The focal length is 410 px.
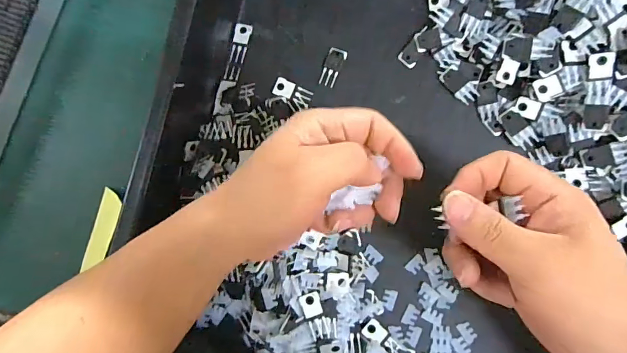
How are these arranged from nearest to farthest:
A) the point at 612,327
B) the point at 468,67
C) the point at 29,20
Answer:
the point at 612,327 → the point at 468,67 → the point at 29,20

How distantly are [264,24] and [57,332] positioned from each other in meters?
0.28

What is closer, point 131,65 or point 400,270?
point 400,270

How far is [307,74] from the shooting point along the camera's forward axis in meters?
0.36

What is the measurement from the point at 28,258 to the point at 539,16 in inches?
20.19

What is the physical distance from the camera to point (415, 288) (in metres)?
0.34

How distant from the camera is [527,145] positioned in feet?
1.06

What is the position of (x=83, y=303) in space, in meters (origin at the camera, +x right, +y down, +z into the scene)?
(-0.132, 0.073, 0.235)

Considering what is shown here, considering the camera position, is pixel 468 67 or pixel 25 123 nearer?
pixel 468 67

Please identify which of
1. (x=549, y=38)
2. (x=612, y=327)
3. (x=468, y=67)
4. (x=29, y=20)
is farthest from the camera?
(x=29, y=20)

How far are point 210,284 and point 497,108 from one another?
25.6 cm

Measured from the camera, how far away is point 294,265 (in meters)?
0.32

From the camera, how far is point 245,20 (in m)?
0.37

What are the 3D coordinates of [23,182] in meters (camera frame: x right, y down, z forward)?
(-0.290, 0.006, 0.408)

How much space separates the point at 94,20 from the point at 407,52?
0.31 metres

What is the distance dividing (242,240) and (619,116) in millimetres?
278

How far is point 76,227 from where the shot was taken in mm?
418

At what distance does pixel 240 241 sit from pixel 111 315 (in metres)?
0.09

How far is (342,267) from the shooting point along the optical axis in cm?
33.0

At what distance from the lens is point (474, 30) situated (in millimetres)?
329

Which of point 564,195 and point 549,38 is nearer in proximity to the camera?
point 564,195

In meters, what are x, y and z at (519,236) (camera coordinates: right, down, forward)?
(0.104, 0.030, 0.206)

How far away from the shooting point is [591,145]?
1.003 feet
